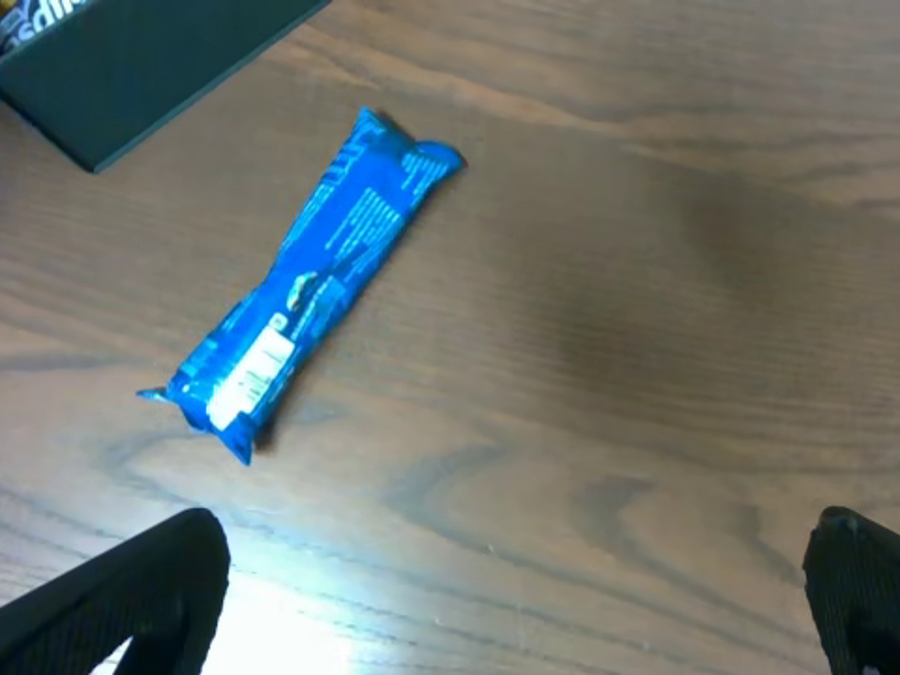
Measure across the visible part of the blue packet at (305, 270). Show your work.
Physical size ≈ 16.7 cm
Endpoints: (194, 427), (404, 134)
Size in pixels = √((404 − 194)² + (427 − 134)²) = 360 px
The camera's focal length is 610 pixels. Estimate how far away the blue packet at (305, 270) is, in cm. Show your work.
Depth = focal length × physical size ÷ size in pixels = 610 × 16.7 ÷ 360 = 28.3 cm
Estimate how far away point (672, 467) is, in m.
0.311
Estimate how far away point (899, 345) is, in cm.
33.7
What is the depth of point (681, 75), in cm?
36.4
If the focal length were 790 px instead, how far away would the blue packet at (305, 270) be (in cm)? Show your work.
Depth = focal length × physical size ÷ size in pixels = 790 × 16.7 ÷ 360 = 36.6 cm
